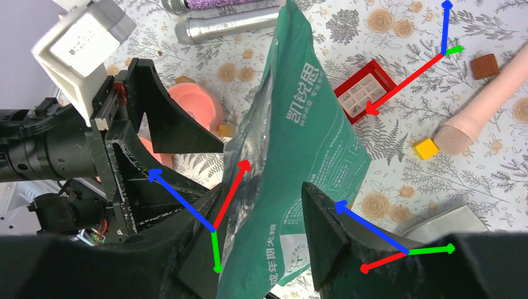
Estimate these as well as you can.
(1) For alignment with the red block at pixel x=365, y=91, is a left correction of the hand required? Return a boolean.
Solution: False
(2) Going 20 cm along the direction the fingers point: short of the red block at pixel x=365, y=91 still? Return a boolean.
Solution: True
